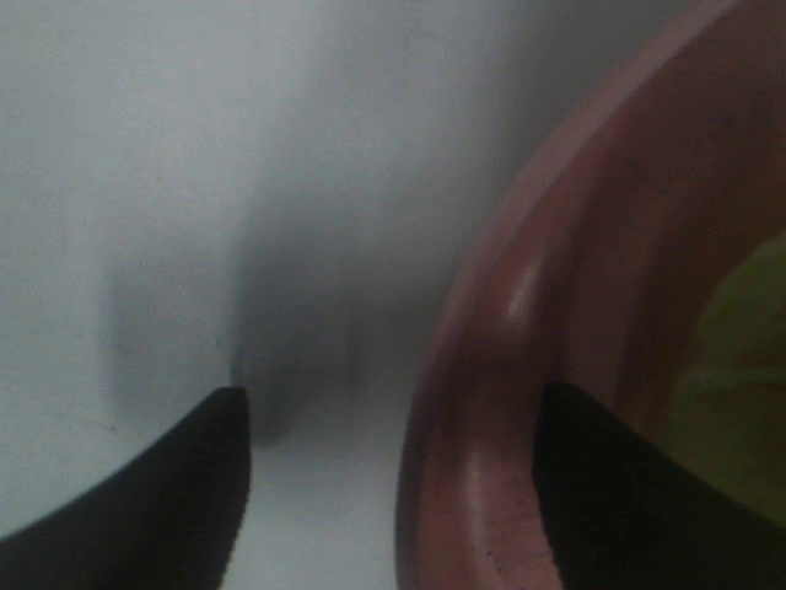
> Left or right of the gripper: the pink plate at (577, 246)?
right
